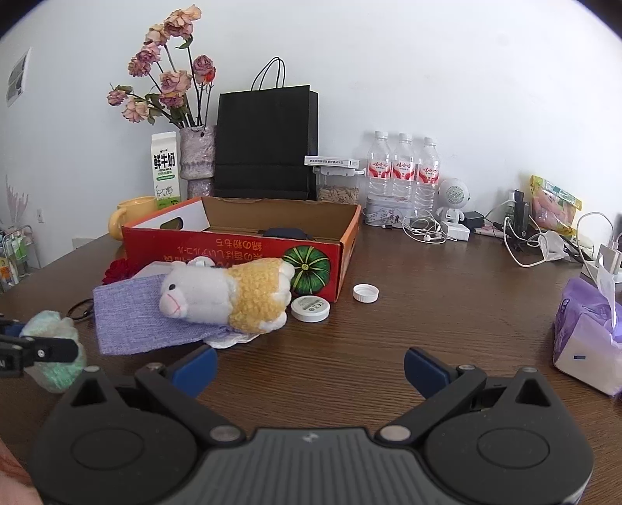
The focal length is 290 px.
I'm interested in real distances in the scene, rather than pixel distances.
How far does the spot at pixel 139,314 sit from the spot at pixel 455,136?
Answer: around 78.5cm
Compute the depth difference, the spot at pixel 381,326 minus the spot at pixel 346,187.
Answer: around -35.2cm
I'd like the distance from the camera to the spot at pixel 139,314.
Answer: around 22.6cm
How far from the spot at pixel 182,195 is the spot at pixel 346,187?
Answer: around 49.3cm
